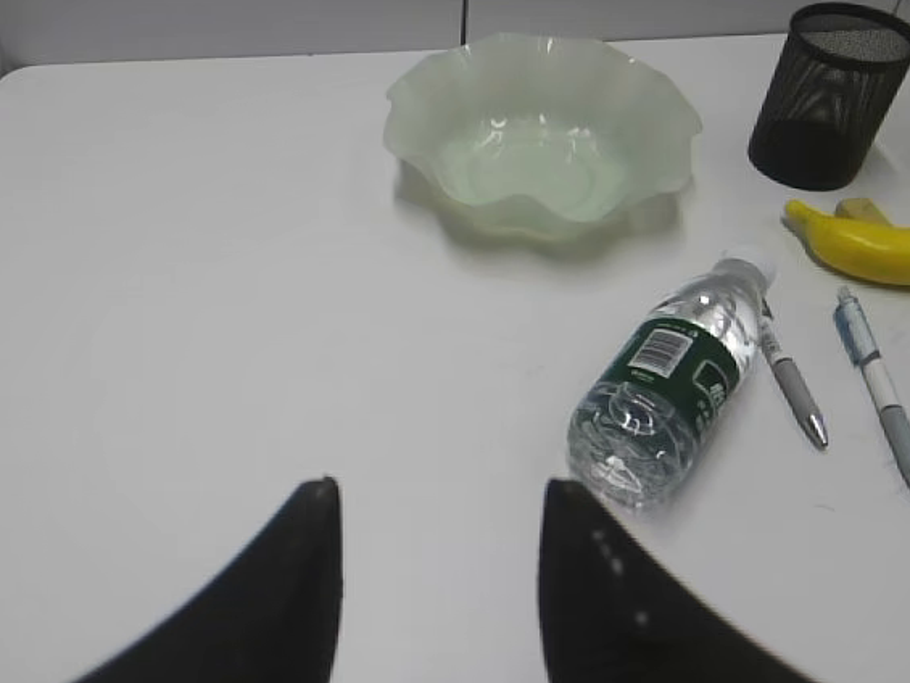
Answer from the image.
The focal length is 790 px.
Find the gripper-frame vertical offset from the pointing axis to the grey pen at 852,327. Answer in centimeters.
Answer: 9.8 cm down
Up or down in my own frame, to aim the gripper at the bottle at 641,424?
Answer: down
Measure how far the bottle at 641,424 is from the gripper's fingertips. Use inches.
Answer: approximately 10.4 in
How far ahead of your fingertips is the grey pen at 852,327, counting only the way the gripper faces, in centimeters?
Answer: approximately 33.5 cm
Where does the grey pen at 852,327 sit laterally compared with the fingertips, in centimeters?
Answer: 24.7 cm to the right
